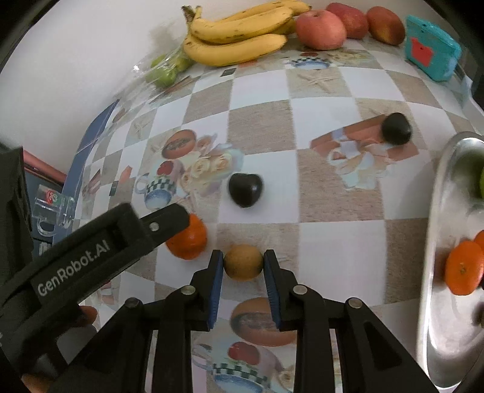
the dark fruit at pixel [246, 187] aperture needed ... 1.0 inches
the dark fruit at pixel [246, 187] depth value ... 5.2 inches
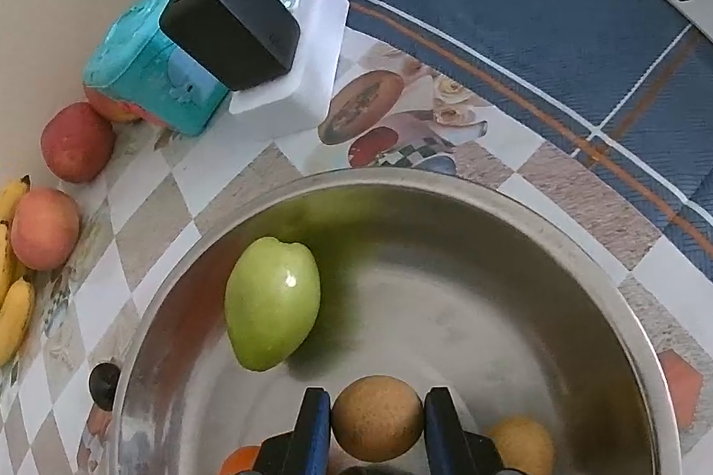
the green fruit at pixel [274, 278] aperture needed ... 1.5 inches
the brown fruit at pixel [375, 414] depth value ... 4.4 inches
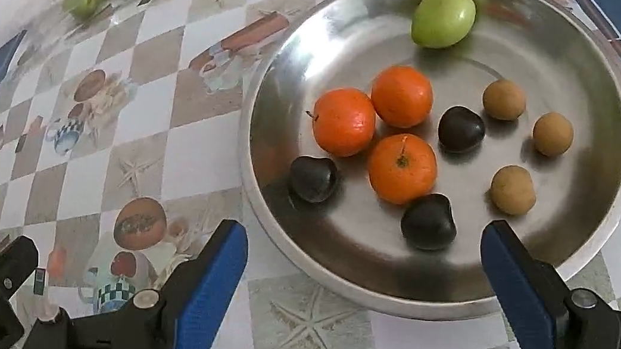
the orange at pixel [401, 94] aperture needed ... 1.4 inches
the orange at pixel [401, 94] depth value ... 8.0 inches
